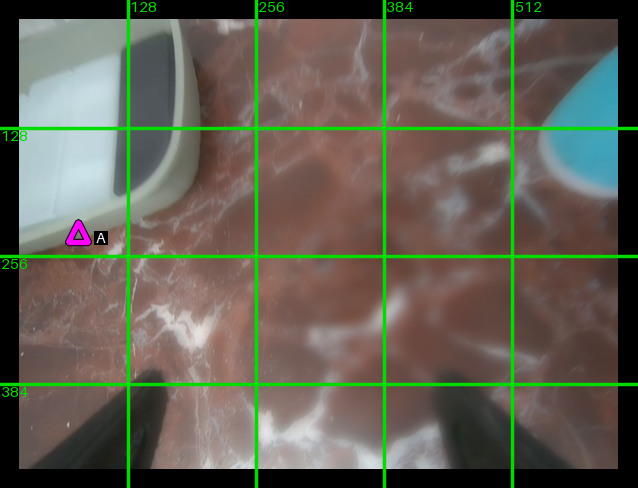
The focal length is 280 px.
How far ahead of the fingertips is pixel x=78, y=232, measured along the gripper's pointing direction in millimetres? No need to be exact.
188

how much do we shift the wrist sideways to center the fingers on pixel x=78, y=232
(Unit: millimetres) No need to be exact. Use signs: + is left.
227

